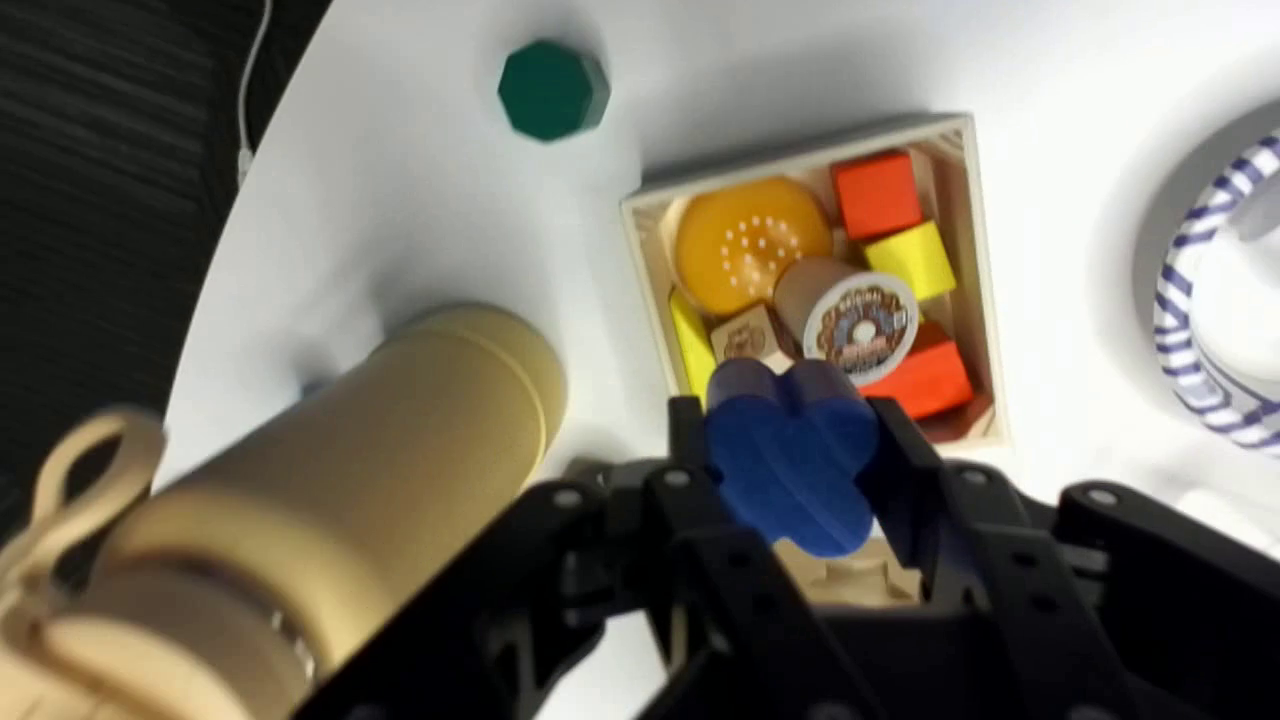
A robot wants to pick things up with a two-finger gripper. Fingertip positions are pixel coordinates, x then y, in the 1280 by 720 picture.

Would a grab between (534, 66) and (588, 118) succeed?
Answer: No

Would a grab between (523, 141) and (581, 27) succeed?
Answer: Yes

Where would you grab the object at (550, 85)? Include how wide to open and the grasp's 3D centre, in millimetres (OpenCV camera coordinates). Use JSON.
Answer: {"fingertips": [[562, 21], [562, 164]], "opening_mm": 59, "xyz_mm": [-37, -117, 323]}

